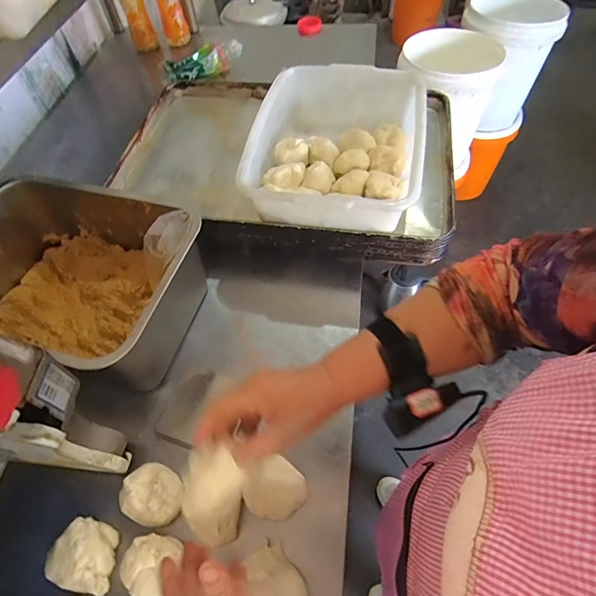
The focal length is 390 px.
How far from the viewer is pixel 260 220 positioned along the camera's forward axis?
0.637 m

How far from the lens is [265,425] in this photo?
1.139 feet

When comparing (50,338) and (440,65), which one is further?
(440,65)

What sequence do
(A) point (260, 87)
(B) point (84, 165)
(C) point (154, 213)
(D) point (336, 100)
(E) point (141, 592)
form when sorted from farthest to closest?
(B) point (84, 165)
(A) point (260, 87)
(D) point (336, 100)
(C) point (154, 213)
(E) point (141, 592)

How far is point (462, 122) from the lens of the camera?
1.476m

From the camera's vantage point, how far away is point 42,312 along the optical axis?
62.6cm

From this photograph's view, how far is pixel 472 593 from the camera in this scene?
0.214 metres

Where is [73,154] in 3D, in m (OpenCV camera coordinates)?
(-0.532, -0.341, 0.933)

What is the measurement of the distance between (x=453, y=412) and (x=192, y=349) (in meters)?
0.893

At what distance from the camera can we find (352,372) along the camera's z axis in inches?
14.11

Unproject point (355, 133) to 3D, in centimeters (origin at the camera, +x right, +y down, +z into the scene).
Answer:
(10.1, -28.9, 69.1)

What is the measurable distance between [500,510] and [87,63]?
4.514 ft

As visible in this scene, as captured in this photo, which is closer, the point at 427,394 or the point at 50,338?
the point at 427,394

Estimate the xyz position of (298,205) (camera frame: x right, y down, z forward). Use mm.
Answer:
(0, -130, 552)

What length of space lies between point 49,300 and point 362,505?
3.283 feet

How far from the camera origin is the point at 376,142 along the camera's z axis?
0.692 metres

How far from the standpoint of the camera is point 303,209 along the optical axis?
22.21 inches

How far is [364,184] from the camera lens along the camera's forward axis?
0.629 meters

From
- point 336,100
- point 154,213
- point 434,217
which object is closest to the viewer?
point 154,213

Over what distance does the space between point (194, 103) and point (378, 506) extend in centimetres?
117.3

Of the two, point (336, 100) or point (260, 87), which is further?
point (260, 87)

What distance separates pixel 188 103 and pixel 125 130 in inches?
18.79

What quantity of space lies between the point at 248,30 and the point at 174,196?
0.869m
